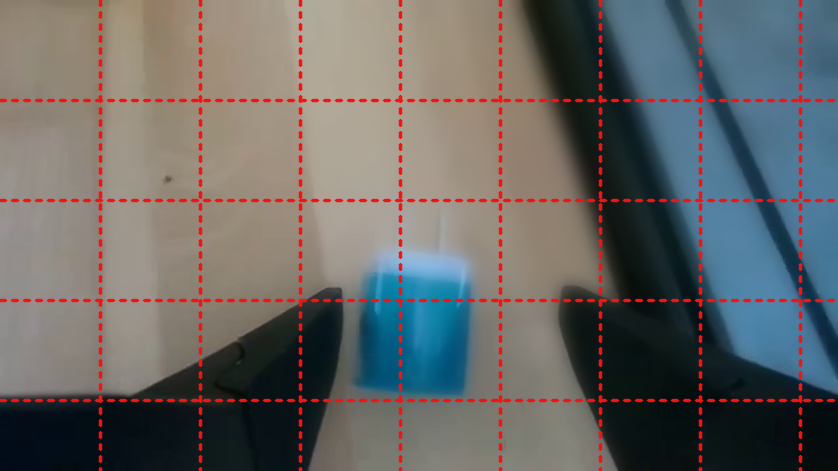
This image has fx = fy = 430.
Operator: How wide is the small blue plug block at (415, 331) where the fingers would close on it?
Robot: 2.8 centimeters
